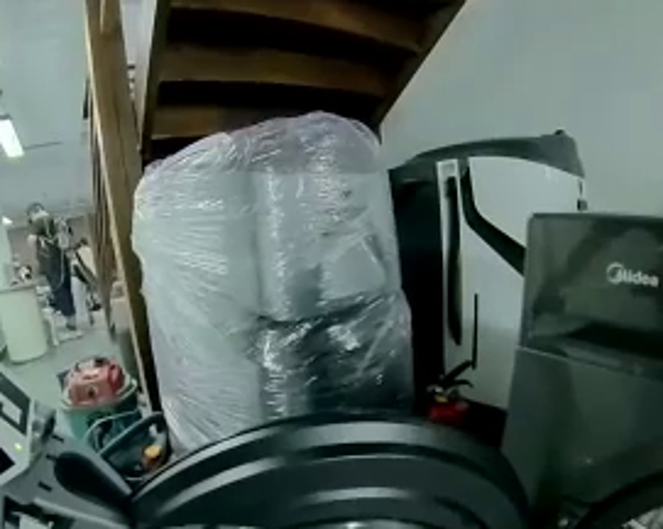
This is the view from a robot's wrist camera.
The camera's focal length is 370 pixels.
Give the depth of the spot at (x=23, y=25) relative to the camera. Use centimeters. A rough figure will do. 174 centimeters.
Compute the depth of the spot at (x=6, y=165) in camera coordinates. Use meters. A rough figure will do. 3.04 meters.
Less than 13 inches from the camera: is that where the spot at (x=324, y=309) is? No.
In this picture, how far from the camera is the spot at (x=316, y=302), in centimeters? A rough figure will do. 77 centimeters.
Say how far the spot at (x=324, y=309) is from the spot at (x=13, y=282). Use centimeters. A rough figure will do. 391 centimeters.
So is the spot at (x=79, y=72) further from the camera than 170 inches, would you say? No.
